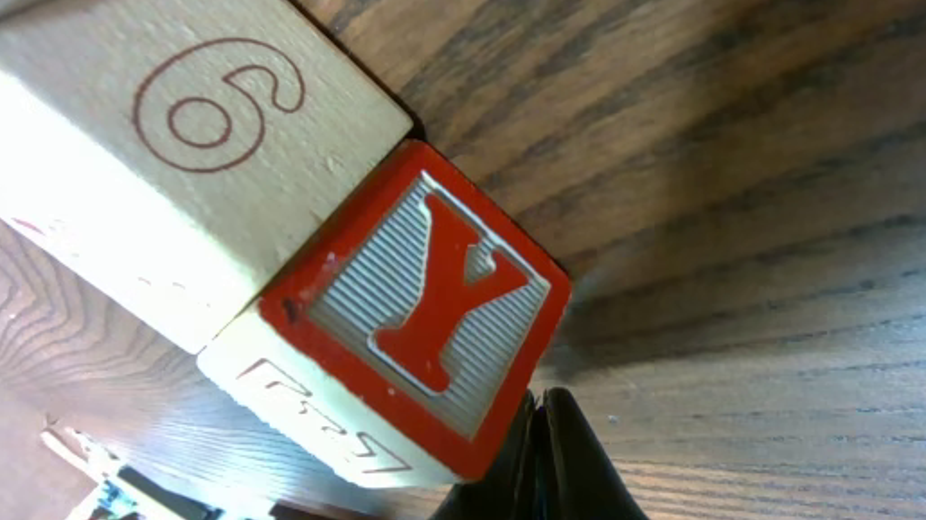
> Left or right: which way must the jaws travel to line up with the pale block at 177,125?
left
